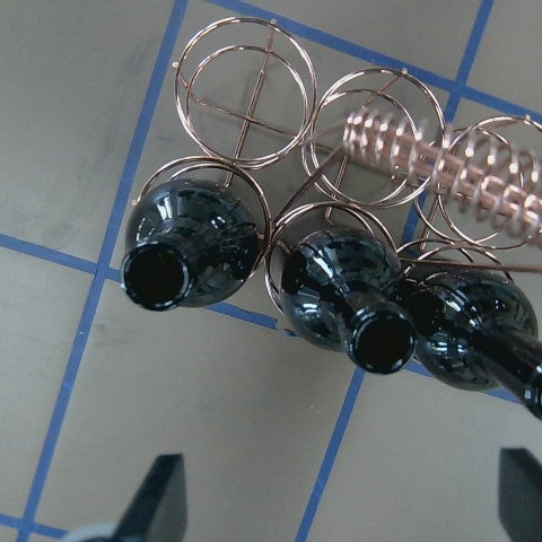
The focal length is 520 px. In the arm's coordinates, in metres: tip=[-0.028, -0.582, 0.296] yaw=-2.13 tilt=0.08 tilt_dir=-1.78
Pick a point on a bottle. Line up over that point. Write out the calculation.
Bottle: pixel (338, 285)
Spot straight below the gripper: (289, 316)
Gap right in the picture ≈ 0.015 m
Gap up in the picture ≈ 0.045 m
Picture right, in the arm's axes = (cos(yaw), sin(yaw)) = (cos(-2.13), sin(-2.13)) = (-0.531, -0.848)
Picture up, in the arm's axes = (-sin(yaw), cos(yaw)) = (0.848, -0.531)
Move = gap right × picture right + gap up × picture up = 0.015 × (-0.531, -0.848) + 0.045 × (0.848, -0.531) = (0.030, -0.037) m
New position = tip + move = (-0.028, -0.582) + (0.030, -0.037) = (0.002, -0.619) m
Distance to move = √(0.030² + (-0.037)²) = 0.048 m
Lined up before moving (within 0.02 m)? 0.048 ≥ 0.02, so no
